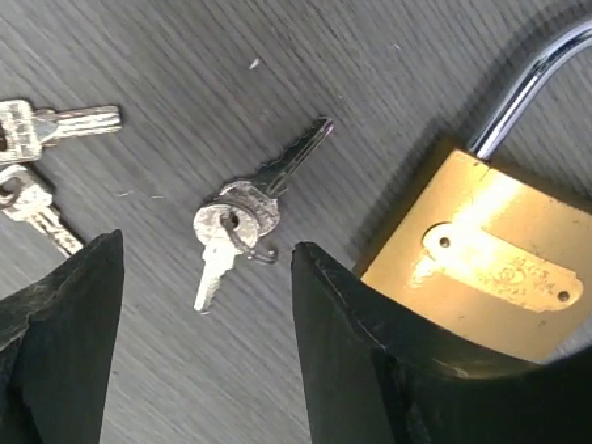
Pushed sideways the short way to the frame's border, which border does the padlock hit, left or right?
right
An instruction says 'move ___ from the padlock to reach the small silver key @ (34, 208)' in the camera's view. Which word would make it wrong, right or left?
right
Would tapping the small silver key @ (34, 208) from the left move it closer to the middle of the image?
yes
